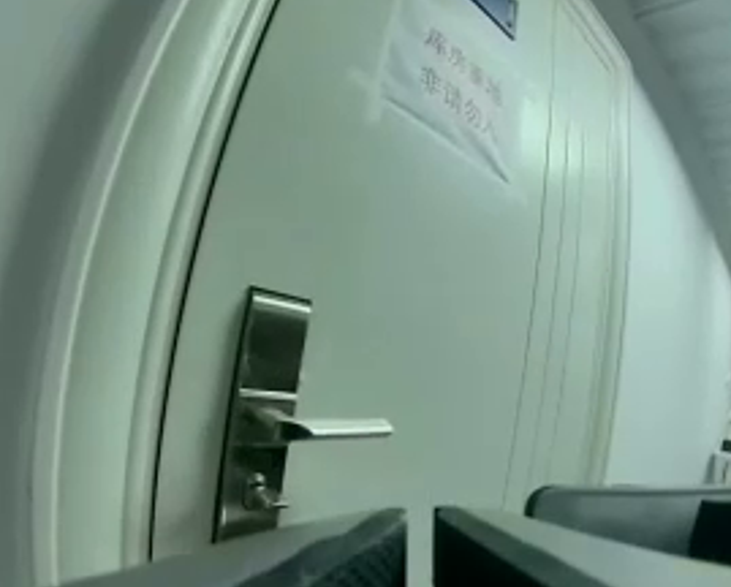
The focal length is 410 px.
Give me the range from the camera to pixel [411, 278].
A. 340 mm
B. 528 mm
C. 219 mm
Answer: B. 528 mm
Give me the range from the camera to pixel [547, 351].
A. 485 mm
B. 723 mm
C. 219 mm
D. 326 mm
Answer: B. 723 mm
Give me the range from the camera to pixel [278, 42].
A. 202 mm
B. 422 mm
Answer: B. 422 mm
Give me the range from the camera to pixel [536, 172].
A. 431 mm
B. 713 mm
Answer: B. 713 mm
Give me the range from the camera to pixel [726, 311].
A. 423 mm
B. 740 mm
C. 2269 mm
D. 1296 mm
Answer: C. 2269 mm
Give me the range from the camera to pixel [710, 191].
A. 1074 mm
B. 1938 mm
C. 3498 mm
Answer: B. 1938 mm
